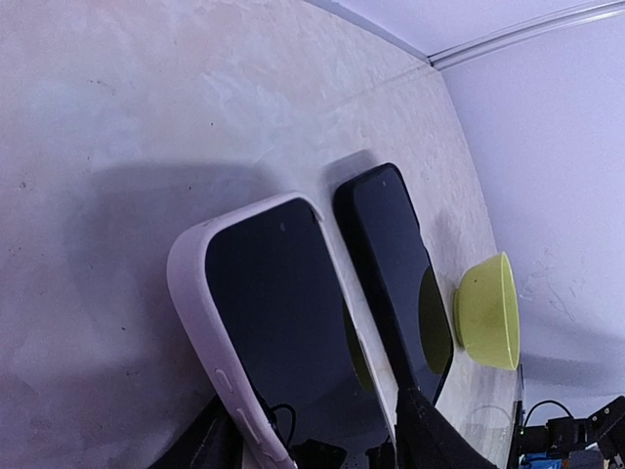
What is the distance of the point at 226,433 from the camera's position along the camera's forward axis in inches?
3.14

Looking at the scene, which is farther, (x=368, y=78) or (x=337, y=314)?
(x=368, y=78)

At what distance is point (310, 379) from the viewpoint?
0.307ft

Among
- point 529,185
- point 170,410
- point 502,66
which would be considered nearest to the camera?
point 170,410

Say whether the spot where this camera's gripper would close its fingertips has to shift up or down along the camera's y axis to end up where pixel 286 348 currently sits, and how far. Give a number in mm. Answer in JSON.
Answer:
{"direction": "up", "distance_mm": 21}

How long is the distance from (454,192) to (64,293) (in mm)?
404

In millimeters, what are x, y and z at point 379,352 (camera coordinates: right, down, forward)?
(35, 63, 175)

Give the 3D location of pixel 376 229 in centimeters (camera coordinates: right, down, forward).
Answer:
(3.2, -0.3, 17.5)

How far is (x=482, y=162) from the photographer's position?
0.643 meters

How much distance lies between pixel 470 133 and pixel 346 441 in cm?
68.0

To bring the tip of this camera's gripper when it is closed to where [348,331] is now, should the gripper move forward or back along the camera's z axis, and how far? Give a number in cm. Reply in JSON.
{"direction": "forward", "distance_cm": 2.3}

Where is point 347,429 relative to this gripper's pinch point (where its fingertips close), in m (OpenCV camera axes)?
(0.010, 0.014, 0.008)

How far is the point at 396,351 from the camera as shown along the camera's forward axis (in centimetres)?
17.7

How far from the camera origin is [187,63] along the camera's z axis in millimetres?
111

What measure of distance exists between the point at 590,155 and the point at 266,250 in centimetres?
71.4

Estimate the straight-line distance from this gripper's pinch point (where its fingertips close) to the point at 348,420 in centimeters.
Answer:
1.8

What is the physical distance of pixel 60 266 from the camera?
2.67 inches

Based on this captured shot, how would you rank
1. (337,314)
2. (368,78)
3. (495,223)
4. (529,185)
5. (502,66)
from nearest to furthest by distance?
(337,314) → (368,78) → (502,66) → (529,185) → (495,223)

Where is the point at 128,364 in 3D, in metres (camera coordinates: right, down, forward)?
(-0.048, 0.034, 0.076)

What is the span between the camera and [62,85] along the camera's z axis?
0.238 feet

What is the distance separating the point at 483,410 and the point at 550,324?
0.459 metres

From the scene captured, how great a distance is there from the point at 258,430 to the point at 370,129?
0.201 meters

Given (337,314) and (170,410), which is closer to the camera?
(170,410)

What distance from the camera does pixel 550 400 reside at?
2.274 ft

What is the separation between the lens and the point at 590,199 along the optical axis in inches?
21.11

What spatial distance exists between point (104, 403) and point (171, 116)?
8.8 cm
